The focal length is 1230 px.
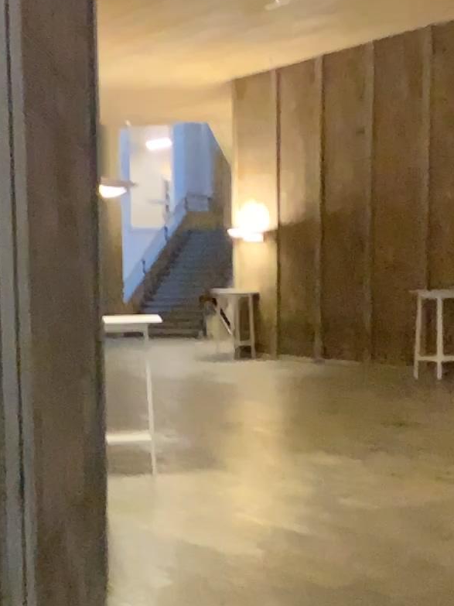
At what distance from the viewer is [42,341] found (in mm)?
4227

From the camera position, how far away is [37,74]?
422 centimetres

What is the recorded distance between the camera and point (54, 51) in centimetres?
438

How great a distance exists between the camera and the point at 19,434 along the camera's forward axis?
395cm

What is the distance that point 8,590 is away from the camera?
3832mm
